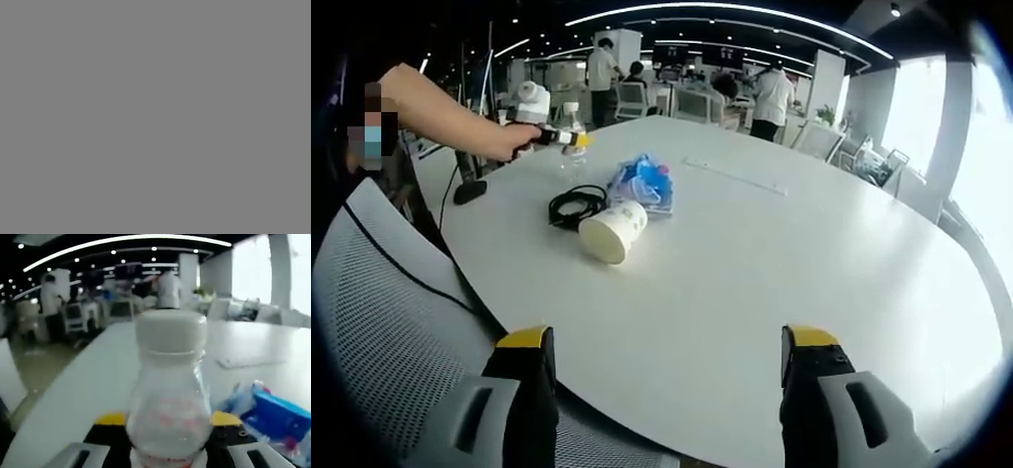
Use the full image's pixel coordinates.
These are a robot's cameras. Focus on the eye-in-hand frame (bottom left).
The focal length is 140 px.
Find how much deeper point 232,331 is than point 57,397 in this image.
(A) 792 millimeters
(B) 405 millimeters
(C) 207 millimeters
(D) 1547 millimeters
B

From where this photo was taken, how far away is the blue box at pixel 278,416?
(A) 126 millimeters
(B) 13 millimeters
(C) 28 millimeters
(D) 59 millimeters
A

Which has more distance from the camera: point 69,317 or point 71,369?
(A) point 71,369
(B) point 69,317
B

